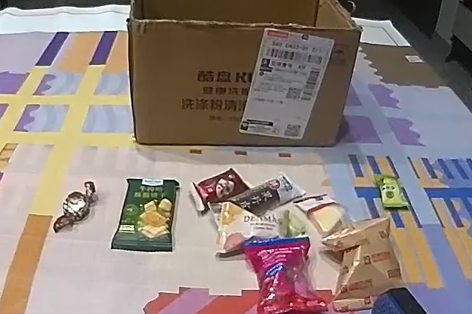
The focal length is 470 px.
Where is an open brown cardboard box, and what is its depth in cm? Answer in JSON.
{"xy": [242, 69], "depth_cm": 46.3}
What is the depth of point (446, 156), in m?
0.522
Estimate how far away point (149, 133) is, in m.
0.517
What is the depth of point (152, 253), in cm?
40.4
